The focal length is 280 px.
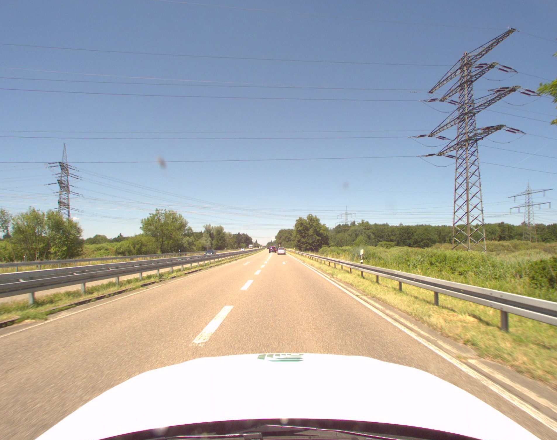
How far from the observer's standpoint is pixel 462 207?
33.1 meters

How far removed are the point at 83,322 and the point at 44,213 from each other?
39.4m

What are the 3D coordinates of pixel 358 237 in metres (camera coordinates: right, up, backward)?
(11.58, -2.58, -40.81)

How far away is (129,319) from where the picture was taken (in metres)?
6.04

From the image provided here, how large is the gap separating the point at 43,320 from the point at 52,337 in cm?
178

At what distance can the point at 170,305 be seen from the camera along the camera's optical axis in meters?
7.51

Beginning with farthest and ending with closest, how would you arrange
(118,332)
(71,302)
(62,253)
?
(62,253), (71,302), (118,332)

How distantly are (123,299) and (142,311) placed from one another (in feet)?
7.29

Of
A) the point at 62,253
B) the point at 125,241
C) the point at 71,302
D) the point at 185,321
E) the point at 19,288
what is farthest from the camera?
the point at 125,241

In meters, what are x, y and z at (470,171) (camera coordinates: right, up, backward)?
(20.98, 5.09, -31.72)

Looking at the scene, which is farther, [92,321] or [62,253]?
[62,253]

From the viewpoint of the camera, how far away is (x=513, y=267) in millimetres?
20713

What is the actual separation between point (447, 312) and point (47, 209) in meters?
43.2

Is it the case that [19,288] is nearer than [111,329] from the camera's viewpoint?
No

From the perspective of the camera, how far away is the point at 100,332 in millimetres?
5115

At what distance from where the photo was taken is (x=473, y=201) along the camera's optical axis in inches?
1229

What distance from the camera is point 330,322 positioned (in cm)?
562

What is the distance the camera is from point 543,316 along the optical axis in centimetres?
378

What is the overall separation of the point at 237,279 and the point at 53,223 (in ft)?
109

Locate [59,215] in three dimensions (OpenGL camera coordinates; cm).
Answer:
(-2738, 55, -3561)

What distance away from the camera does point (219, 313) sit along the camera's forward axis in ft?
21.4

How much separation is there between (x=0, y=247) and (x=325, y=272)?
41.3 m

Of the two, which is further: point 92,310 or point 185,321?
point 92,310
